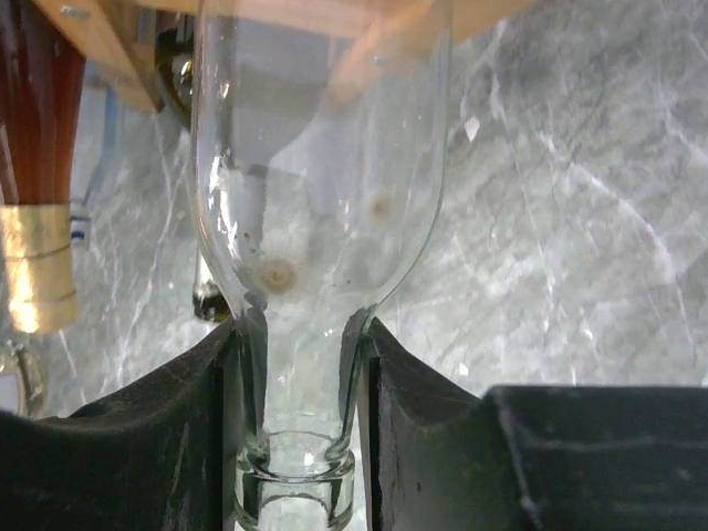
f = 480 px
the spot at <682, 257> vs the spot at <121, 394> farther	the spot at <682, 257>
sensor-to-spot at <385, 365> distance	9.7 centimetres
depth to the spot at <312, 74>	10.9 centimetres
